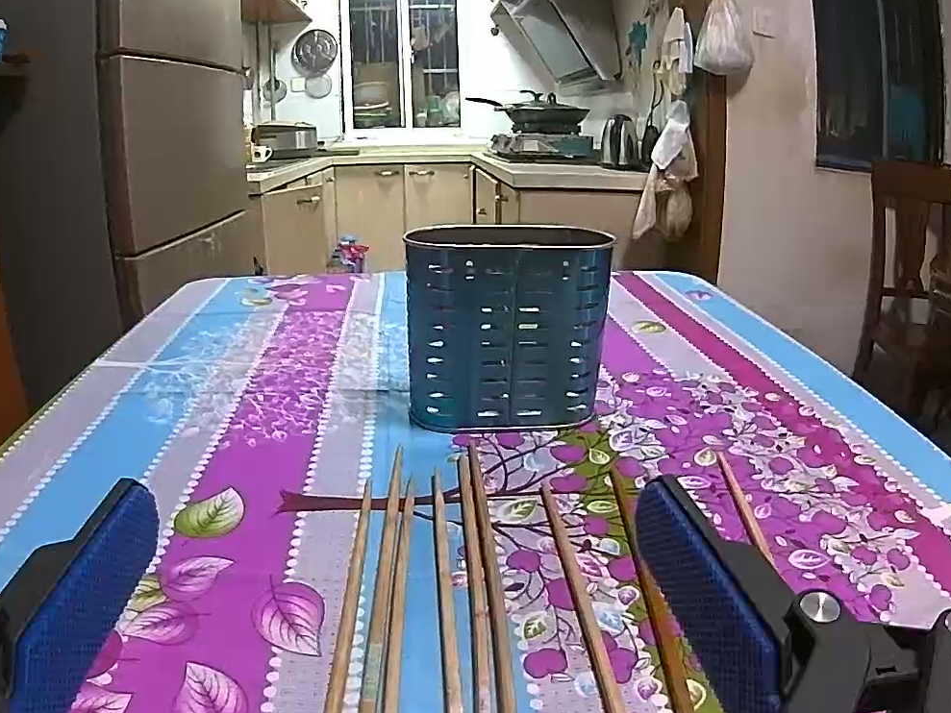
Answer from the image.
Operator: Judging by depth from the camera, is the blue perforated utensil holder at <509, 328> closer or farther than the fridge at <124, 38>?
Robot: closer
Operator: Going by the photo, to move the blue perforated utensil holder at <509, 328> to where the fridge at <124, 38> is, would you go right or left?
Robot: left
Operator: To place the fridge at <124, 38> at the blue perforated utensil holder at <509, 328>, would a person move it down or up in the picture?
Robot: down
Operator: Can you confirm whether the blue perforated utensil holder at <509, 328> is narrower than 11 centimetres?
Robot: no
